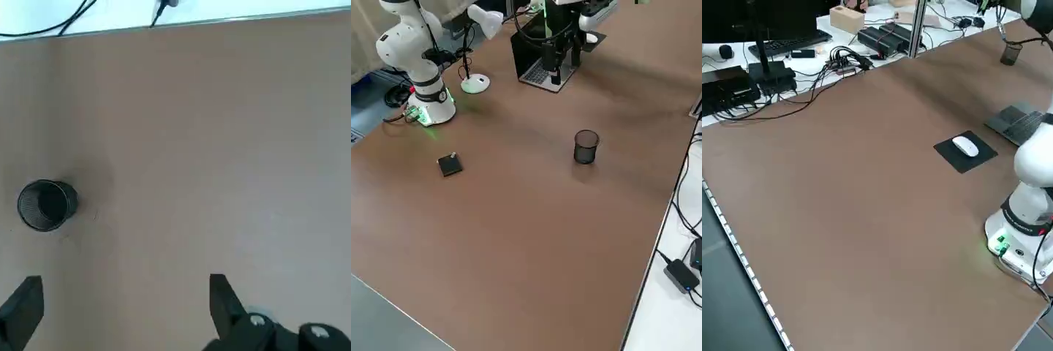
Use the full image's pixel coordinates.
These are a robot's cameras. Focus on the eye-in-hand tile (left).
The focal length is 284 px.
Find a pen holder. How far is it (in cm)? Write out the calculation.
Location: (47, 205)
Opposite edges: (17, 205), (77, 205)
Size in pixels = 77 - 17 = 60 px
Real size ~ 11.2 cm
Depth = focal length * real size / size in pixels = 284 * 11.2 / 60 = 53.0 cm
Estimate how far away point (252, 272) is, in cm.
57.8
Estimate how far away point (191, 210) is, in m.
0.579
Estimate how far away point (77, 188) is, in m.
0.579
